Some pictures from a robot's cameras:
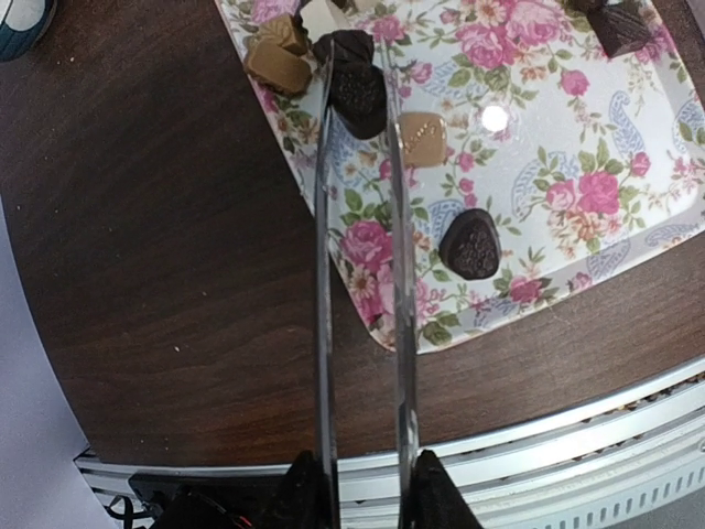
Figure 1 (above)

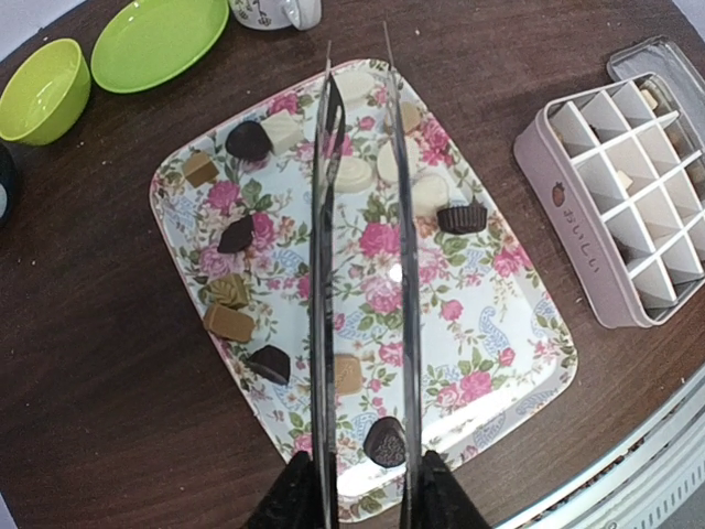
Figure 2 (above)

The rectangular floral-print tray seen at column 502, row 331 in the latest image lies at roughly 9.9 inches from the camera.
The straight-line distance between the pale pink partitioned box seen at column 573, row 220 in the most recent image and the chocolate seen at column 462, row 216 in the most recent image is 3.6 inches.
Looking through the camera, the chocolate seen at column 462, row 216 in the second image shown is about 9.4 inches away.
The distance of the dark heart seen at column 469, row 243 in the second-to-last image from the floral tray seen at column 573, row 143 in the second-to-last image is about 3.0 inches.
